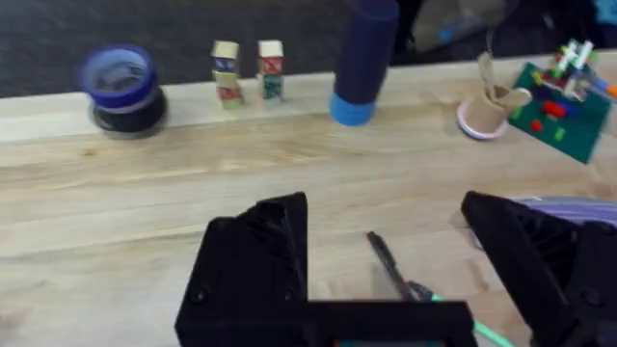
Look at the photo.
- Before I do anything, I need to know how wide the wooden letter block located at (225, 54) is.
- 3.5cm
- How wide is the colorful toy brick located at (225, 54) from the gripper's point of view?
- 3.5cm
